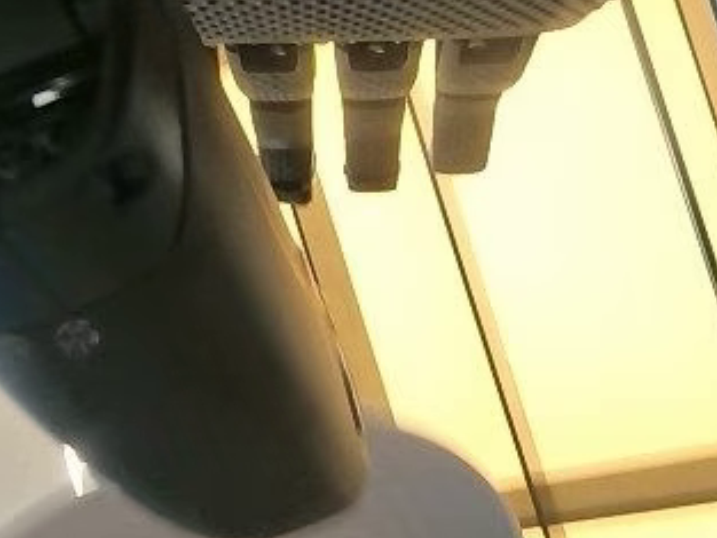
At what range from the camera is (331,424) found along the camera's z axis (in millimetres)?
90

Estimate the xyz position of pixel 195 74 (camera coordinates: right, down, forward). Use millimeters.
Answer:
(-15, -18, 64)

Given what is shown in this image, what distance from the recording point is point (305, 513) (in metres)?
0.092

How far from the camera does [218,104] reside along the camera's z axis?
68 mm

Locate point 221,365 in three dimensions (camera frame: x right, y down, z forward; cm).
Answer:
(-1.5, 1.0, 7.2)

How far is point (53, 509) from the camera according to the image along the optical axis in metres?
0.153

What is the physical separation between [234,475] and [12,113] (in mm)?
47

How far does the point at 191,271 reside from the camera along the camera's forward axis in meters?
0.066

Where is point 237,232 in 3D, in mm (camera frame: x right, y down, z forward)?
(-12, -4, 69)

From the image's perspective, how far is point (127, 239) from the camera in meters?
0.061

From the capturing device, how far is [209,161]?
65 millimetres

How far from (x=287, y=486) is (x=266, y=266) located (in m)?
0.030

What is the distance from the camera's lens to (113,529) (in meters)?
0.160

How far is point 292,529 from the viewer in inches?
3.77

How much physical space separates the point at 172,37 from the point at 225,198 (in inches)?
0.60

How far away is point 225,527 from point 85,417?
27 millimetres
